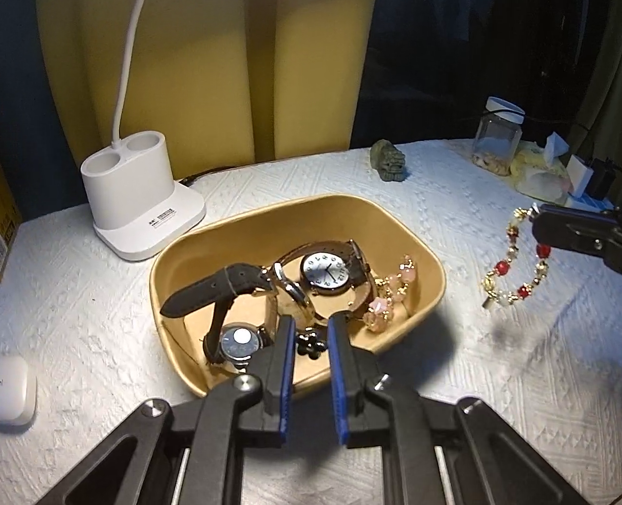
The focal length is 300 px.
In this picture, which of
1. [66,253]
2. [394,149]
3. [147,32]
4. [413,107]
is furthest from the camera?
[413,107]

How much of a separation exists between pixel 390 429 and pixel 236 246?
6.42 inches

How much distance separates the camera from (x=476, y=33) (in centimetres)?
37.4

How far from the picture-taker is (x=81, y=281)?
0.202 metres

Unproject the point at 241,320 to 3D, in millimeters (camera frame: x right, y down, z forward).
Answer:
(-47, 46, 195)

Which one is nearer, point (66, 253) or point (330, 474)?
point (330, 474)

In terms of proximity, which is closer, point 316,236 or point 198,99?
point 316,236

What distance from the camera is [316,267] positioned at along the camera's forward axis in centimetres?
22.6

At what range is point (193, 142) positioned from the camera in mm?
303

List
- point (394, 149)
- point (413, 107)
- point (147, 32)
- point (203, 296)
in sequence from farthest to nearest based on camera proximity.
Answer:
point (413, 107)
point (394, 149)
point (147, 32)
point (203, 296)

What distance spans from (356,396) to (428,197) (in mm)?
306

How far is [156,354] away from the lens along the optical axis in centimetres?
17.3

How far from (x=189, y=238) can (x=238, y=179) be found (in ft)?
0.568

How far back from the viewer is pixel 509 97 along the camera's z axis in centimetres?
43.5

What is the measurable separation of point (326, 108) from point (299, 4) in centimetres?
13.5

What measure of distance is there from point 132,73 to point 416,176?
1.152 ft

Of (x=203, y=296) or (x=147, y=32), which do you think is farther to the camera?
(x=147, y=32)

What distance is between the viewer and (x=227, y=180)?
32.9 cm

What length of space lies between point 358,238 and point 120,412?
0.213 metres

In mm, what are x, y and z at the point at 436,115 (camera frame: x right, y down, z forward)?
(225, -244, 465)

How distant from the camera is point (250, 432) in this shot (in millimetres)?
67

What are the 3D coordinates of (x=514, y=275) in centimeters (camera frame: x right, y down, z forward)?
(20.3, 2.4, 25.1)

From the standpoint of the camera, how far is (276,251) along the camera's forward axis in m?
0.224
